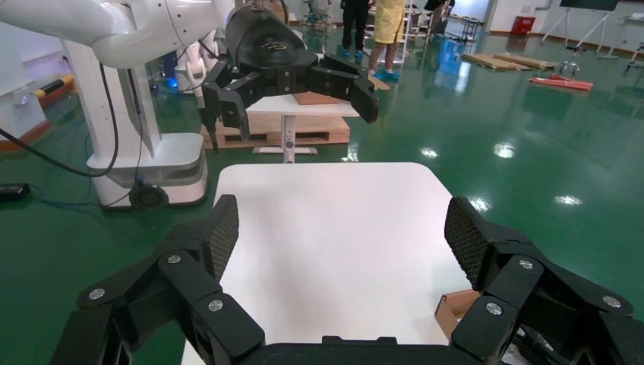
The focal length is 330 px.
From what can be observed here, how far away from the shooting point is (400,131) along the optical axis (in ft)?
9.585

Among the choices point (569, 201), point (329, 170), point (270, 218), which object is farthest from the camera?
point (569, 201)

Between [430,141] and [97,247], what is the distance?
7.888 ft

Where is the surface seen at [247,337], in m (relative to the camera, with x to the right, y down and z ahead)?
(-0.017, 0.033, 0.072)

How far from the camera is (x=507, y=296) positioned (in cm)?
8.6

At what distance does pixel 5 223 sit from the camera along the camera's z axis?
1758 millimetres

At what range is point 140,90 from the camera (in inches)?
65.09

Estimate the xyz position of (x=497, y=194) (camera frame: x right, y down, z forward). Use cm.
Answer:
(113.1, 5.2, 214.9)

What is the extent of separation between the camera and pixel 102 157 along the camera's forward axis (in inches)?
58.86

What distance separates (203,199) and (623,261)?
228.7cm

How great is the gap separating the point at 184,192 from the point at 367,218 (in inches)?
58.85

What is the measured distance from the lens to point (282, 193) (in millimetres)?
803

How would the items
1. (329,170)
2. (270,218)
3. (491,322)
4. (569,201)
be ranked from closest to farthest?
1. (491,322)
2. (270,218)
3. (329,170)
4. (569,201)

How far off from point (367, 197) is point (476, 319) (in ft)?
2.351

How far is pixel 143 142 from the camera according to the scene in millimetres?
1745

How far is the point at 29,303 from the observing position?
1346 millimetres

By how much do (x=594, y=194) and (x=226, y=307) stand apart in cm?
274.8

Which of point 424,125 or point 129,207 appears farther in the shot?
point 424,125

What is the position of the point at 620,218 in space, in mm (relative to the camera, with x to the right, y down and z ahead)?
(1751, 191, 1941)

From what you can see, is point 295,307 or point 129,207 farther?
point 129,207

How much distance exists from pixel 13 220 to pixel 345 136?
2.155m

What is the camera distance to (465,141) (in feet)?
9.068
